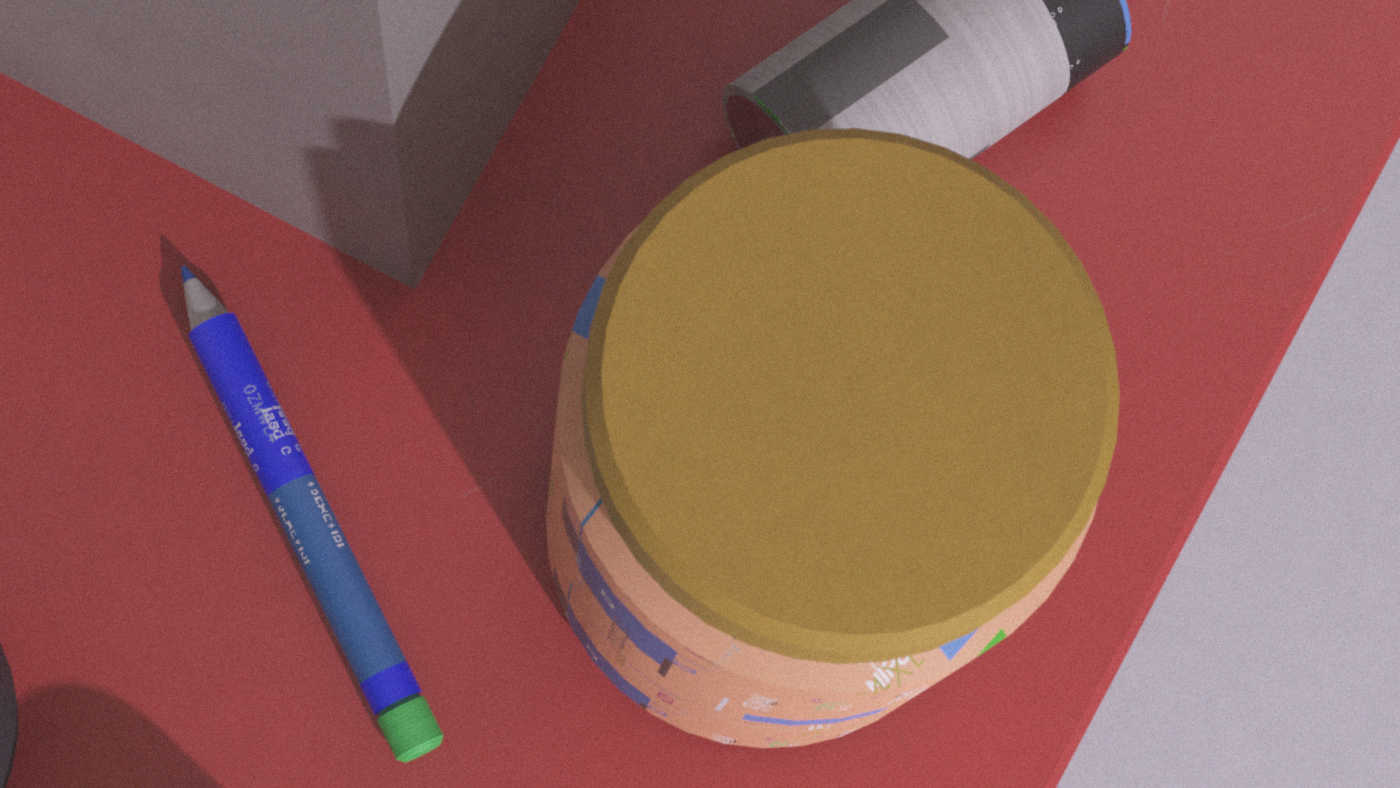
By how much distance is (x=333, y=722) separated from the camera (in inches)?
15.79

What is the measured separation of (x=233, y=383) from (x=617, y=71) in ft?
0.28

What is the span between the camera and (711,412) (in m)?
0.30

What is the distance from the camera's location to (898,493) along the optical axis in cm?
30.3

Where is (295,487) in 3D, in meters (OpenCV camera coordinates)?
(-0.065, 0.015, 0.401)

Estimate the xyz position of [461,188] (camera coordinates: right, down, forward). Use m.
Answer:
(-0.039, -0.034, 0.412)

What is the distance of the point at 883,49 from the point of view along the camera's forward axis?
1.309 ft

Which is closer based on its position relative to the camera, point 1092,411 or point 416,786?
point 1092,411

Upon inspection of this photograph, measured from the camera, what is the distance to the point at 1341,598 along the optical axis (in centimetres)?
107.5

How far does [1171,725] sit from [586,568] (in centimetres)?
76.0

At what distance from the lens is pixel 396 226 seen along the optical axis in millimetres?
385

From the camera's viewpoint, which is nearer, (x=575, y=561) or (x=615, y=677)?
(x=575, y=561)

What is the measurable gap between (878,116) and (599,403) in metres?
0.11

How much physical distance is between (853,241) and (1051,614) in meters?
0.12

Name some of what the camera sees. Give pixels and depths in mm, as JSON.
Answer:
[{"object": "pen", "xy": [310, 525], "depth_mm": 399}, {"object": "jar", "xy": [824, 435], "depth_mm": 303}]

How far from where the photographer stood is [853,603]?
0.30 meters

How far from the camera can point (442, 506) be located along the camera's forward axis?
1.346 ft

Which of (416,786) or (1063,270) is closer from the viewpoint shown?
(1063,270)
